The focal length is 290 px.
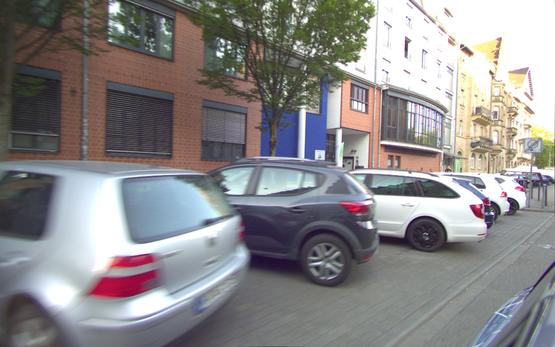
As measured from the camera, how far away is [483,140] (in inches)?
1386

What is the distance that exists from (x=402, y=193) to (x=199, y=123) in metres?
9.14

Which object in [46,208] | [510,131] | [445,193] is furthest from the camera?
[510,131]

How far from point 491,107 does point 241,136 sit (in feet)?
147

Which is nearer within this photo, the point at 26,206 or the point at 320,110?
the point at 26,206

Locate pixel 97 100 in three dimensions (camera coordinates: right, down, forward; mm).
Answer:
(-6008, -2295, 9799)

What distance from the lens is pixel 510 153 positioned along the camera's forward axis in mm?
50600

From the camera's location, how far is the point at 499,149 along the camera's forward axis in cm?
4342

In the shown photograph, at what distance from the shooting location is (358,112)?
20.0 metres

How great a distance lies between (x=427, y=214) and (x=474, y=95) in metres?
38.7

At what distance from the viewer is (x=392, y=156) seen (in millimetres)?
23784

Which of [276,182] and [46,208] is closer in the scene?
[46,208]

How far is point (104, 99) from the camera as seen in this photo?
32.6 feet

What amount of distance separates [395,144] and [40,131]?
22241 millimetres

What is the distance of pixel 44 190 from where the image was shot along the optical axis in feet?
6.55

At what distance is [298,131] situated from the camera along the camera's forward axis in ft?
56.3

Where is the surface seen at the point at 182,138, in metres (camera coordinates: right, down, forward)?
(-3.75, -1.26, 11.81)

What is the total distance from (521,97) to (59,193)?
7382cm

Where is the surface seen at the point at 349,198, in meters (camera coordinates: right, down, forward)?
(0.94, 0.34, 3.60)

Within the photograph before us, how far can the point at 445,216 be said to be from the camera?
529 centimetres

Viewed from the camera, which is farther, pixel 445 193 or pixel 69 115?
pixel 69 115

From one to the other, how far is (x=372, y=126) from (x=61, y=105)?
734 inches

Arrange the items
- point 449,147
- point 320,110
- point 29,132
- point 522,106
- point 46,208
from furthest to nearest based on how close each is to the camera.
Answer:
1. point 522,106
2. point 449,147
3. point 320,110
4. point 29,132
5. point 46,208
